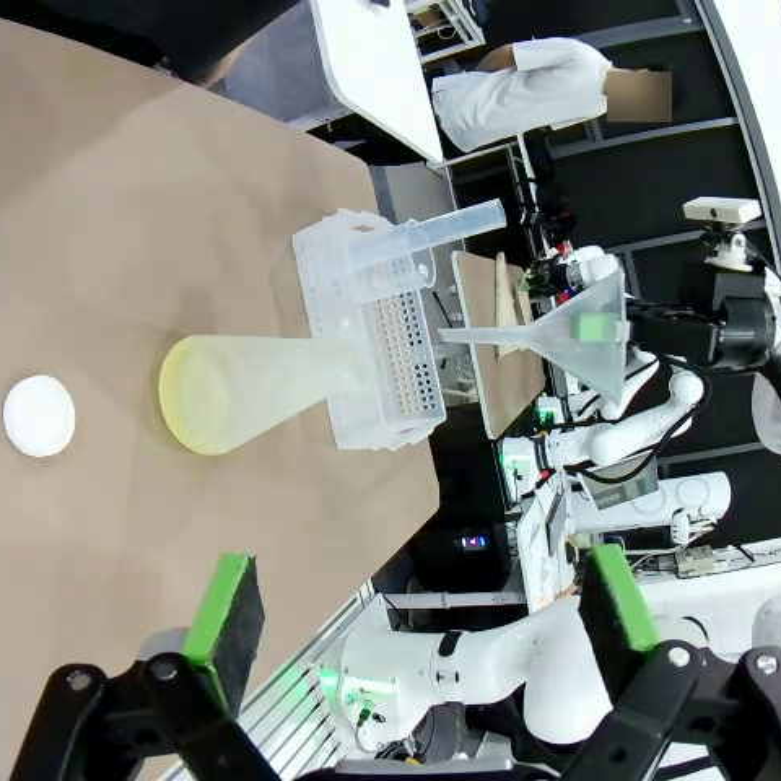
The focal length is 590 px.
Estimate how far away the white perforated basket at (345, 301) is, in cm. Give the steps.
True span ≈ 28.9 cm
Opposite edges: (350, 212), (398, 446)
Span in pixels = √((398 - 350)² + (446 - 212)²) = 239 px
Depth = focal length · true span / span in pixels = 590 · 28.9 / 239 = 71.3 cm
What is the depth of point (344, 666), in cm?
82.2
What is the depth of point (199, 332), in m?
0.511
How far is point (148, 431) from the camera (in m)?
0.430
